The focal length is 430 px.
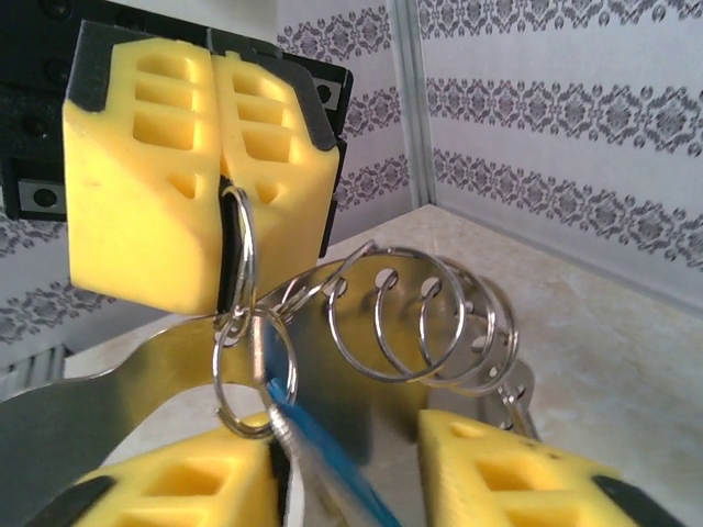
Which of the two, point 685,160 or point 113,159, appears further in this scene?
point 685,160

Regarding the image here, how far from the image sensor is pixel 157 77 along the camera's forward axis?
87mm

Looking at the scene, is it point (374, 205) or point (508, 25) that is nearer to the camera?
point (508, 25)

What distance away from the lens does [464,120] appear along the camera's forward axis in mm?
758

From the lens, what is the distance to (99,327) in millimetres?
720

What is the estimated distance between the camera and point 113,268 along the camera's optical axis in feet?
0.248

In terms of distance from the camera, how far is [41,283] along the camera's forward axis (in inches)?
25.76

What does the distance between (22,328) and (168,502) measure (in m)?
0.782

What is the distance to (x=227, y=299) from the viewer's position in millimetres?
70

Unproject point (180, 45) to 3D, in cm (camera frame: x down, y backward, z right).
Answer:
(-5.1, -9.8, -3.9)

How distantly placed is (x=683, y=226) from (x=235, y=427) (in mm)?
596

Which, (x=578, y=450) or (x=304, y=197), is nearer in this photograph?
(x=304, y=197)

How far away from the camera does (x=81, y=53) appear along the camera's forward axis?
0.273 ft

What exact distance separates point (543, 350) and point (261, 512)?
0.493m

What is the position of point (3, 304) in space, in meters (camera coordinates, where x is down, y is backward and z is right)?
(0.055, -0.642, -0.522)

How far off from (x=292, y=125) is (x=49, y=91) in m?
0.071

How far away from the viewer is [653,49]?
0.461 m
